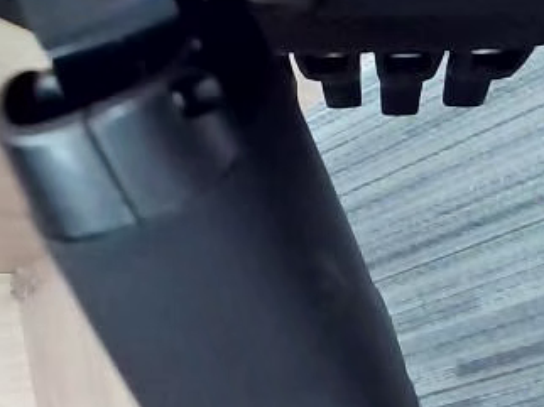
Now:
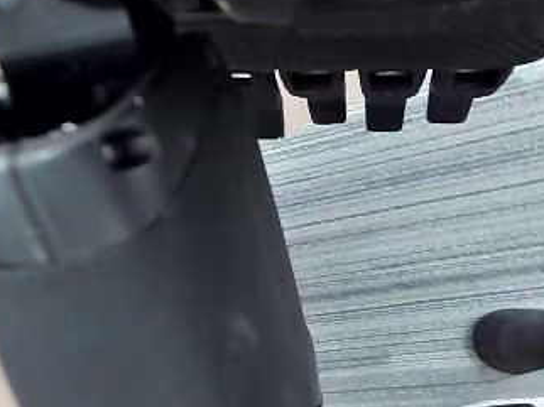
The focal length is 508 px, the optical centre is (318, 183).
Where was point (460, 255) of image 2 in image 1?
[526, 179]
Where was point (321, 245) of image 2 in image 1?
[377, 206]
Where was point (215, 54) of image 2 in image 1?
on the gripper
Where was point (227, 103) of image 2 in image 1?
on the gripper
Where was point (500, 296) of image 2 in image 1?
out of view
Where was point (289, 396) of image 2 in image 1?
on the gripper
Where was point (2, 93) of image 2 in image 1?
on the gripper
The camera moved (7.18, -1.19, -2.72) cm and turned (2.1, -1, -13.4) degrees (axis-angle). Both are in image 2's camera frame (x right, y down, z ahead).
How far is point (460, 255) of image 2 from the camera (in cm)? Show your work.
In image 1: (526, 179)
Lens distortion: small
Without the rotation = (526, 179) rotated by (-2.1, 1, 13.4) degrees = (530, 247)
Shift in x = 530 - 460 = 70 px
Pixels from centre = 530 - 318 = 212 px
Depth = (focal length · move right - pixels from centre · move ahead) / shift = (508 · 7.18 - 212 · (-2.72)) / 70 = (3647.44 - (-576.64)) / 70 = 4224.08 / 70 = 60.3 cm
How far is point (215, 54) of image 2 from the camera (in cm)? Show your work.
In image 1: it moves with the camera, so can't triangulate
Depth ≈ 6.3 cm
